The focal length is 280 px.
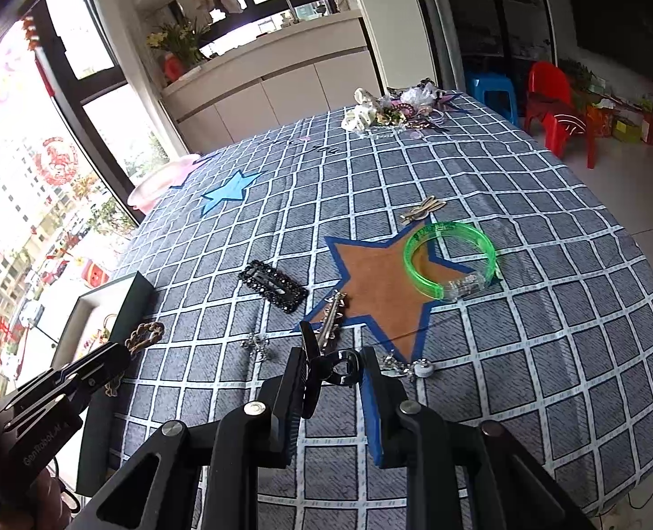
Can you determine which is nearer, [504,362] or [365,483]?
[365,483]

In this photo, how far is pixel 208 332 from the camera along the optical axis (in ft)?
0.780

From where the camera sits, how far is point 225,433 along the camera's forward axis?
0.062 meters

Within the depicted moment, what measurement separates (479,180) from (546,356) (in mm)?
210

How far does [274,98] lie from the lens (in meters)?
1.252

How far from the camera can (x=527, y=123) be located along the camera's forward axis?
3.832ft

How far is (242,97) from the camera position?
4.038 ft

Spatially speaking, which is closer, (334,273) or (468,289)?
(468,289)

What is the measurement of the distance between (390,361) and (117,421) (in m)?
0.286

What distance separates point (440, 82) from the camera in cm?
108.0

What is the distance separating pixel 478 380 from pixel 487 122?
0.444 meters

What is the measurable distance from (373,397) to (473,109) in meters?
0.566

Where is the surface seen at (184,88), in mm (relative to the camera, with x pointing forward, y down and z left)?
(1127, -985, 767)

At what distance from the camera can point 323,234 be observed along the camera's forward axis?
0.277 metres

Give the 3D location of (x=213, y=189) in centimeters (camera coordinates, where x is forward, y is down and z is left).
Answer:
(46.6, -14.2, 20.7)

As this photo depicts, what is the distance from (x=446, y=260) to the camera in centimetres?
21.1

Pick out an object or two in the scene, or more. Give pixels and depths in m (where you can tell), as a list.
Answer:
- gold bow clip [421,210]: 0.257 m
- black hair clip [333,366]: 0.111 m
- small silver earring [255,343]: 0.211 m
- black beaded barrette [273,286]: 0.248 m
- green bangle [448,258]
- silver spiked clip [333,315]: 0.203 m

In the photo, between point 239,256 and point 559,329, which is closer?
point 559,329
